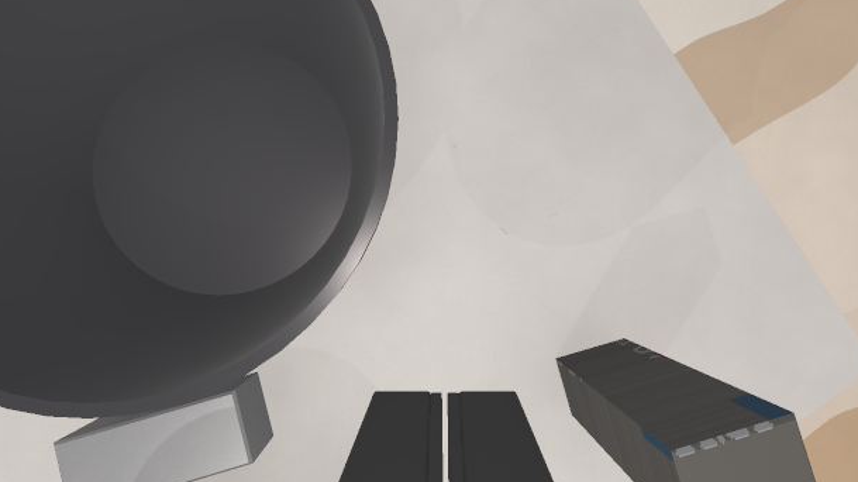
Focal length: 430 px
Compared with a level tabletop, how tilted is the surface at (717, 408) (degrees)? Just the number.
90
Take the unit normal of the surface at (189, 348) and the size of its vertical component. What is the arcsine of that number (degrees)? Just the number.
15
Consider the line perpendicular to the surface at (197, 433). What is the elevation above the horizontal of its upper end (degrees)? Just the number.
90
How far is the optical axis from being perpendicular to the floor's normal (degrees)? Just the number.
88
